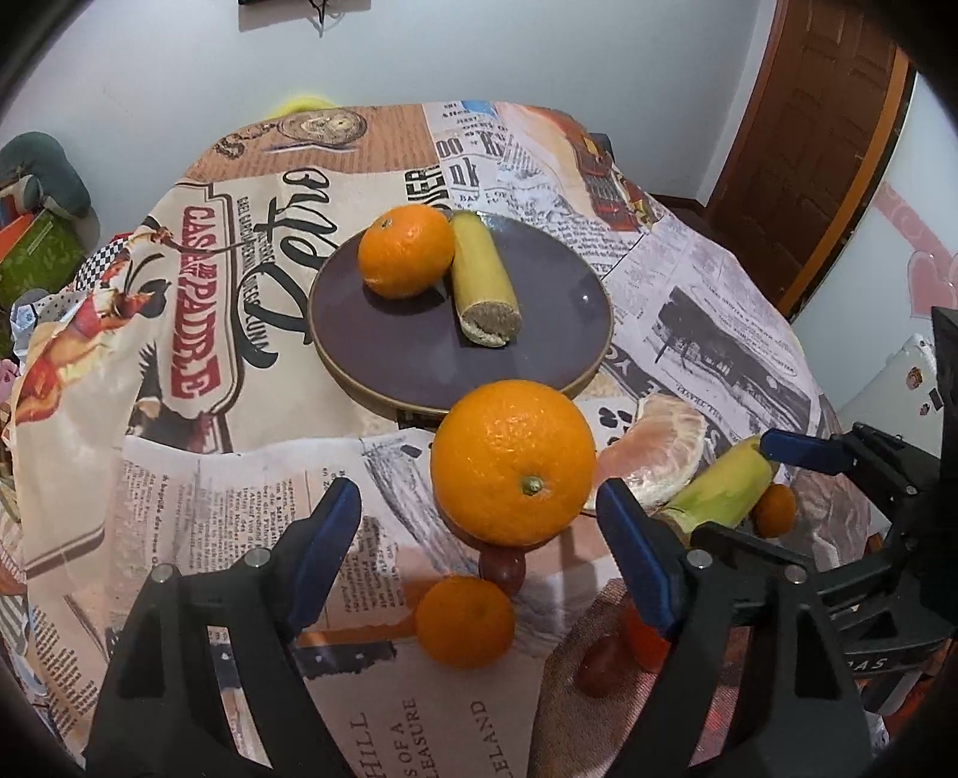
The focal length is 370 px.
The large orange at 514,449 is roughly 6.1 centimeters across.
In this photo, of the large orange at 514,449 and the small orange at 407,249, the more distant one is the small orange.
